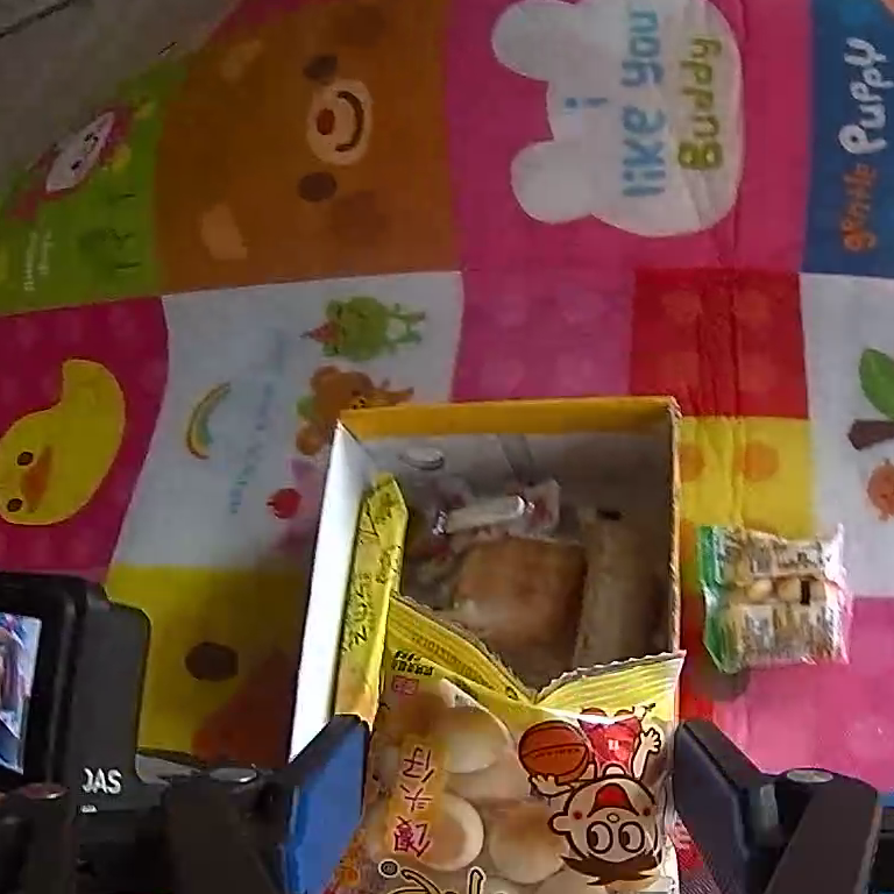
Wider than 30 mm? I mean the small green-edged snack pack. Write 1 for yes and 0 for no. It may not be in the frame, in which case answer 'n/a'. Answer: 1
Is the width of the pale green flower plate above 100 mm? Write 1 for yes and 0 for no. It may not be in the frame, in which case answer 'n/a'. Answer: n/a
